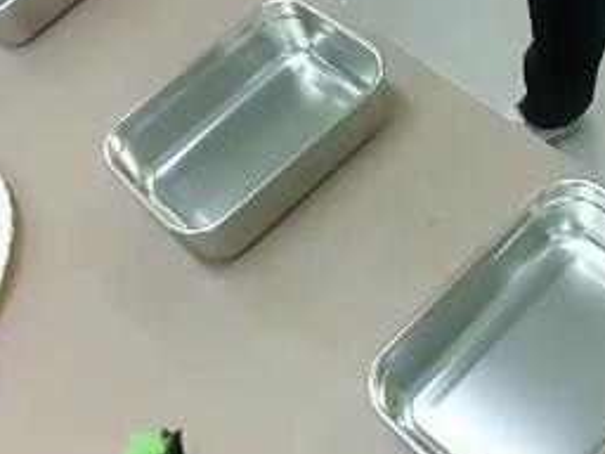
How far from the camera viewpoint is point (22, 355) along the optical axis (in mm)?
583

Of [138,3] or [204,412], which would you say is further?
[138,3]

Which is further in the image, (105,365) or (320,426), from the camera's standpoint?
(105,365)

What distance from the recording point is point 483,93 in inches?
67.56

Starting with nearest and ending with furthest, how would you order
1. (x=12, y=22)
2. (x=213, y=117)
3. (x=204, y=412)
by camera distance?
1. (x=204, y=412)
2. (x=213, y=117)
3. (x=12, y=22)

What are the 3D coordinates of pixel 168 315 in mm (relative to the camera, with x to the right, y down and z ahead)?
(-90, 60, 570)

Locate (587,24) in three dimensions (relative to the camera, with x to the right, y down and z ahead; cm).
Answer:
(45.6, -32.7, 129.7)

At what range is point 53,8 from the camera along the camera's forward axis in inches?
29.21

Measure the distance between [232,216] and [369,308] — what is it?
0.340 feet

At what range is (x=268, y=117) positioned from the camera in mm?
632

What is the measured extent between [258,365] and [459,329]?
0.426 feet

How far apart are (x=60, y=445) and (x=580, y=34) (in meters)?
1.090

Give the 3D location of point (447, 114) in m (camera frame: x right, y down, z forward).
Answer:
(0.102, -0.079, 0.593)

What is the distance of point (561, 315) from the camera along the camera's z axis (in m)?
0.497

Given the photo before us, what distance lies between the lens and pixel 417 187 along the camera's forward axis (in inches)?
22.46

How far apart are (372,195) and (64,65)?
320 millimetres

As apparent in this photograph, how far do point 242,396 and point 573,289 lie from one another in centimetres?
21.5

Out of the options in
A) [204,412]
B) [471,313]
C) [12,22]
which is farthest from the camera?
[12,22]

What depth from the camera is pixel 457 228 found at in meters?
0.547

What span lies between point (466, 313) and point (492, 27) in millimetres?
1439

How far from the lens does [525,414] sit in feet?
1.553

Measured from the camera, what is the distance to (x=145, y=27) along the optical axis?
722mm

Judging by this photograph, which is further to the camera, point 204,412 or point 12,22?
point 12,22
